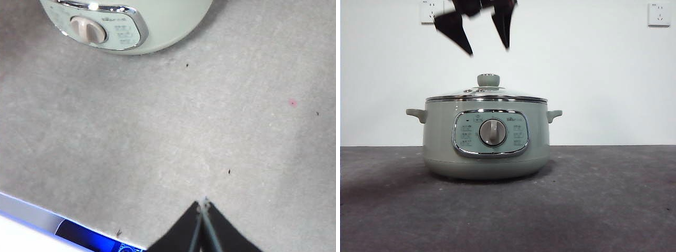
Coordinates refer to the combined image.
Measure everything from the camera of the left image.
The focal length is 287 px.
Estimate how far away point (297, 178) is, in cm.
38.9
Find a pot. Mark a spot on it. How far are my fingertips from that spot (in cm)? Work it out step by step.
Where the fingertips would meet: at (204, 207), depth ~ 13.4 cm
Pot: at (175, 26), depth ~ 36.8 cm
Ahead = object depth - fingertip depth = 36.8 - 13.4 = 23.4 cm
Right of the fingertips ~ -3.8 cm
Down from the fingertips ~ -18.7 cm
Distance = sqrt(ahead**2 + right**2 + down**2) = sqrt(23.4**2 + (-3.8)**2 + (-18.7)**2) = 30.2 cm
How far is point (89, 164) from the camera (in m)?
0.393
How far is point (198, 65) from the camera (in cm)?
42.2
